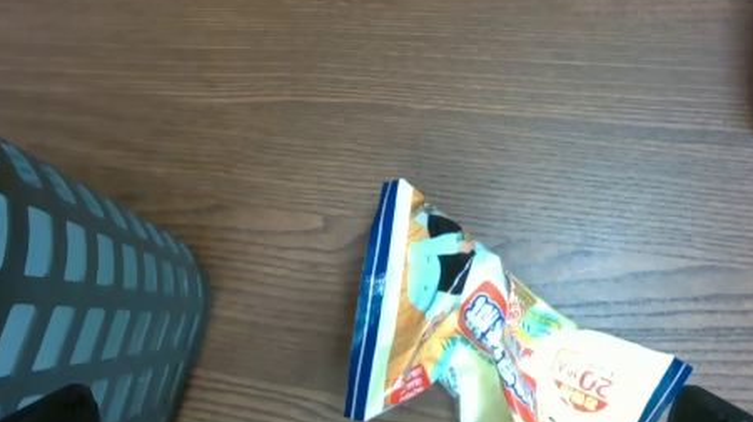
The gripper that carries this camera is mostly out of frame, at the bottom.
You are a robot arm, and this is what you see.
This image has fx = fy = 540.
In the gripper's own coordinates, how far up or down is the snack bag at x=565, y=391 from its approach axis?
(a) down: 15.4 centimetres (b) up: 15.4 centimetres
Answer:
(a)
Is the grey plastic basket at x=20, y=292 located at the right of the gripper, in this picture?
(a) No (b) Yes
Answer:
(a)
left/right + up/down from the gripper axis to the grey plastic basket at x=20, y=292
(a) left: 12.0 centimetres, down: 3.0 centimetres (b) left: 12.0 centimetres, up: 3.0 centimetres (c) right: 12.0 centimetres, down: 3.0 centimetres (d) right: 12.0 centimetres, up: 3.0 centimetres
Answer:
(a)
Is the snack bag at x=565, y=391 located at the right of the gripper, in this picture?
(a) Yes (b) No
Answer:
(a)
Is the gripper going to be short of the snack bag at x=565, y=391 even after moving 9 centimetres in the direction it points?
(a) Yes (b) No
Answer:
(a)
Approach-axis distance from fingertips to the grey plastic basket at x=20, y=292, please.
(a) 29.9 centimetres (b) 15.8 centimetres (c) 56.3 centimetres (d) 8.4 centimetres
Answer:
(d)
